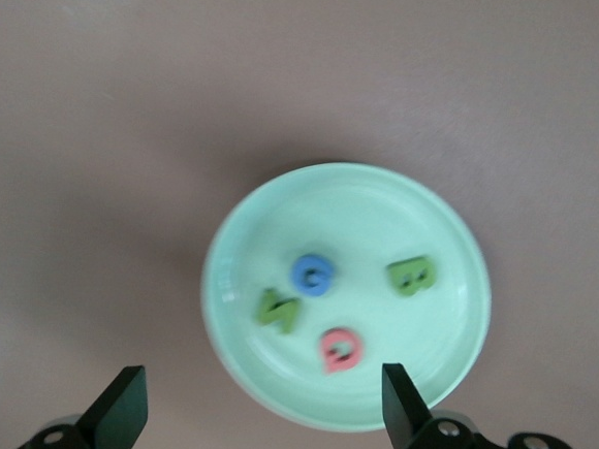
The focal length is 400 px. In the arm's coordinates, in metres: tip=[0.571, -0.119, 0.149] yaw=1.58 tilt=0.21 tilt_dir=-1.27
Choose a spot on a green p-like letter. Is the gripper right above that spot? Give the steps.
Green p-like letter: at (413, 275)
Where the gripper would land: (311, 272)
Gap right in the picture ~ 0.073 m
Gap up in the picture ~ 0.001 m
Picture right, in the arm's axes = (cos(yaw), sin(yaw)) = (cos(1.58), sin(1.58)) = (-0.009, 1.000)
Picture up, in the arm's axes = (-sin(yaw), cos(yaw)) = (-1.000, -0.009)
Move = gap right * picture right + gap up * picture up = 0.073 * (-0.009, 1.000) + 0.001 * (-1.000, -0.009) = (-0.002, 0.073) m
Goal = tip + move = (0.571, -0.119) + (-0.002, 0.073) = (0.569, -0.046) m
Length of the move = sqrt((-0.002)**2 + 0.073**2) = 0.073 m
Lined up (within 0.02 m)? 0.073 >= 0.02, so no
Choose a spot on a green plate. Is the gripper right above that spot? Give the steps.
Green plate: at (367, 219)
Where the gripper would land: (311, 272)
Gap right in the picture ~ 0.040 m
Gap up in the picture ~ 0.040 m
Picture right, in the arm's axes = (cos(yaw), sin(yaw)) = (cos(1.58), sin(1.58)) = (-0.009, 1.000)
Picture up, in the arm's axes = (-sin(yaw), cos(yaw)) = (-1.000, -0.009)
Move = gap right * picture right + gap up * picture up = 0.040 * (-0.009, 1.000) + 0.040 * (-1.000, -0.009) = (-0.040, 0.040) m
Goal = tip + move = (0.571, -0.119) + (-0.040, 0.040) = (0.531, -0.079) m
Length of the move = sqrt((-0.040)**2 + 0.040**2) = 0.057 m
Lined up (within 0.02 m)? 0.057 >= 0.02, so no
